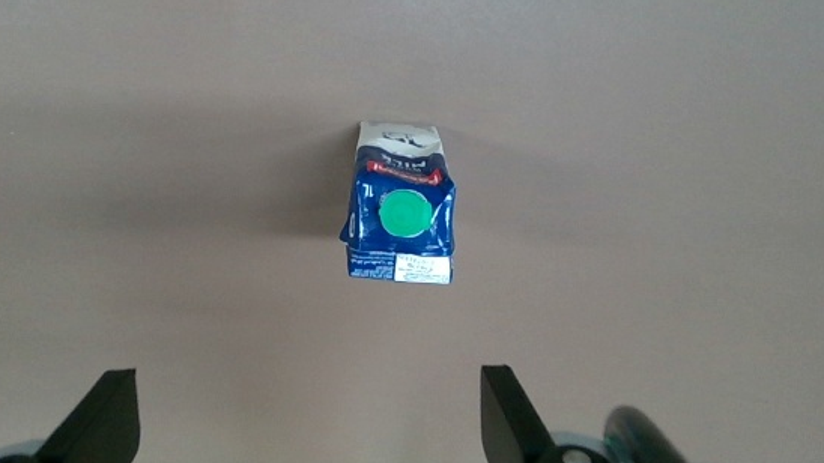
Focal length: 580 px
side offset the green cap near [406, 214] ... Right: 5.2 centimeters.
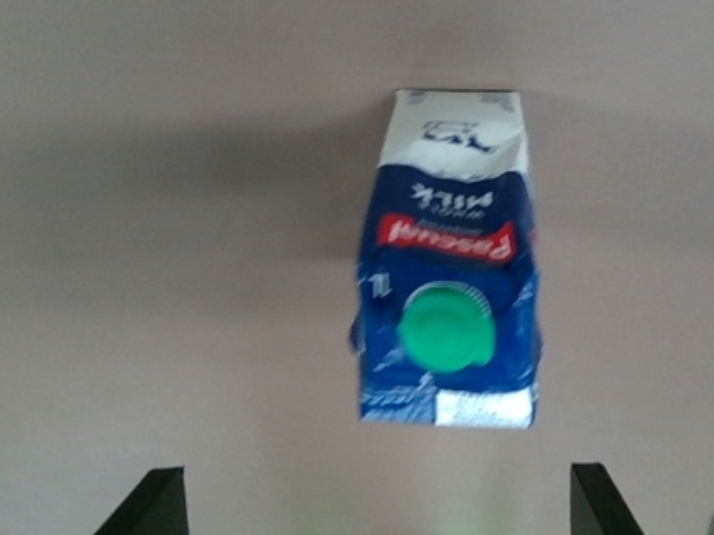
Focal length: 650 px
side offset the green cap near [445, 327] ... Right: 2.0 centimeters.
